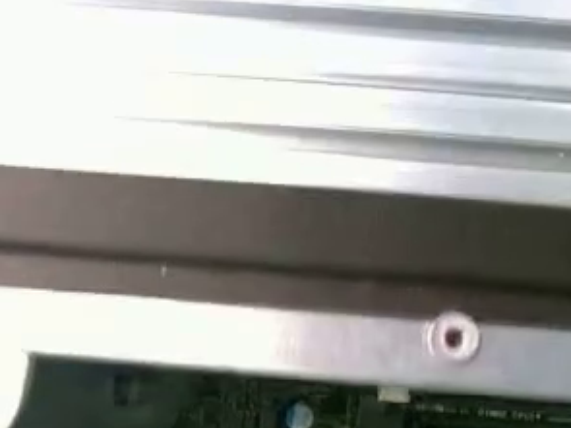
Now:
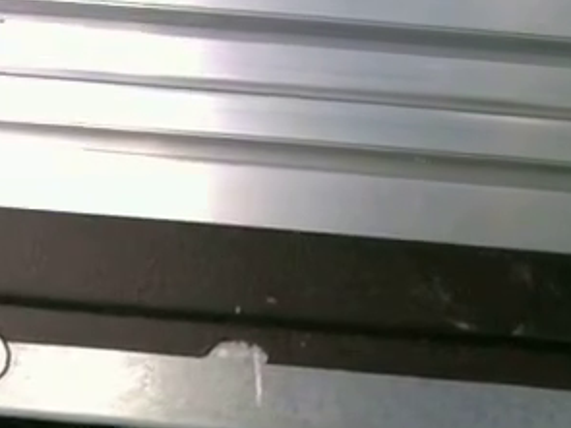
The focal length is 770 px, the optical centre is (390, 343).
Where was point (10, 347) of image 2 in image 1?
[480, 331]
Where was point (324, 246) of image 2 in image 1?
moved
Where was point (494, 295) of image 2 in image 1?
moved
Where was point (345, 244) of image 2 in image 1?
moved
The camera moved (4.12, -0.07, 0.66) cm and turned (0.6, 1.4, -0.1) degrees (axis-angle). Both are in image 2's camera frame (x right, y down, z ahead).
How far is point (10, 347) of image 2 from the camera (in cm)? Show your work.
Same point in image 1: (480, 331)
Lens distortion: small
Without the rotation = (480, 331) rotated by (-0.6, -1.4, 0.1) degrees = (461, 339)
Disparity in x = 461 - 10 = 451 px
Pixels from centre = 461 - 390 = 71 px
Depth = (focal length * move right - pixels from centre * move ahead) / disparity = (770 * 4.12 - 71 * 0.66) / 451 = (3172.4 - 46.86) / 451 = 3125.54 / 451 = 6.9 cm
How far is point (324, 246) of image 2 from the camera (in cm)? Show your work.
Same point in image 1: it moved, so can't triangulate
Depth ~ 6.7 cm
